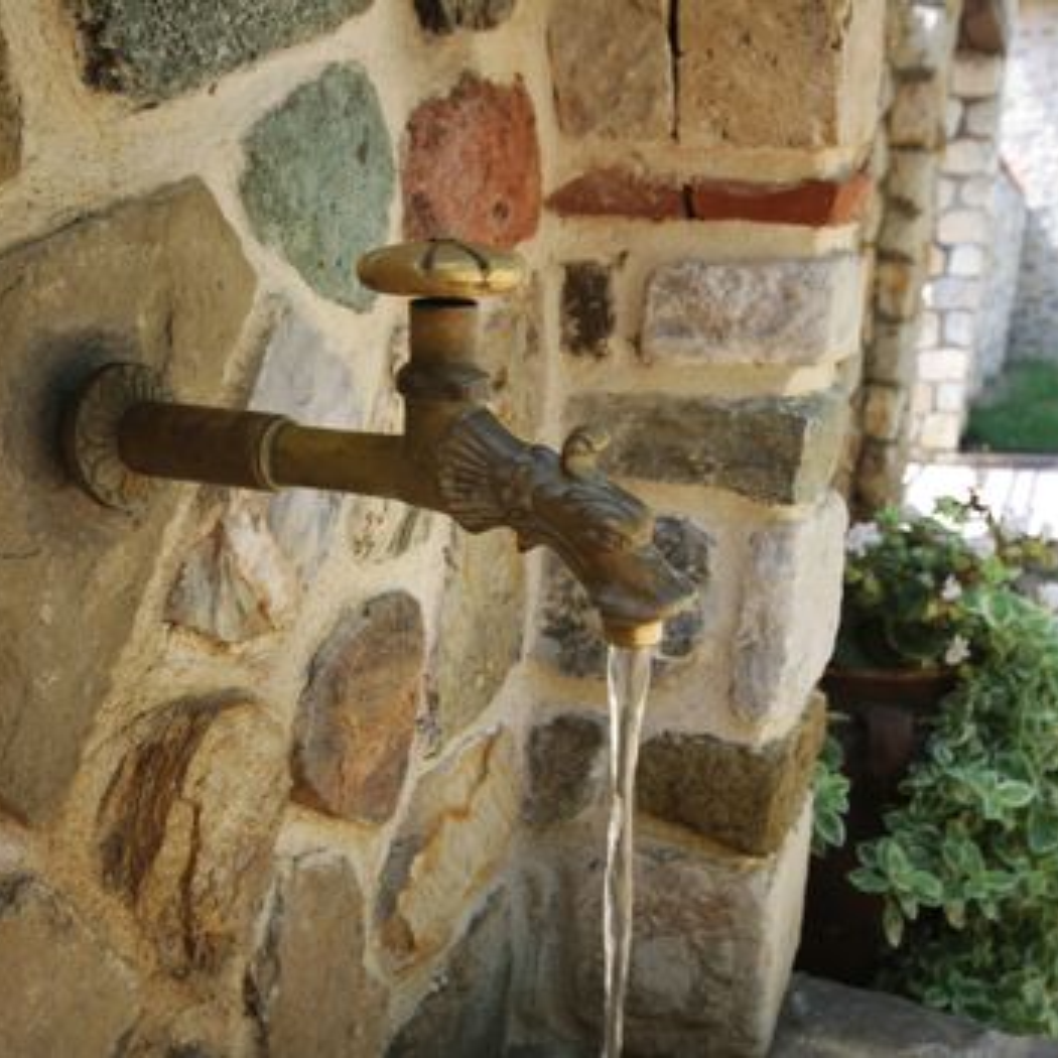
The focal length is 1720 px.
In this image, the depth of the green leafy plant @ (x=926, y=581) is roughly 148.5 cm.
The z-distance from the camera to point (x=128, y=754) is 64.1 cm.
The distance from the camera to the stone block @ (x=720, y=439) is 90.9 cm.
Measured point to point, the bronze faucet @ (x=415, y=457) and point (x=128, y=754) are 16.4 cm apart.
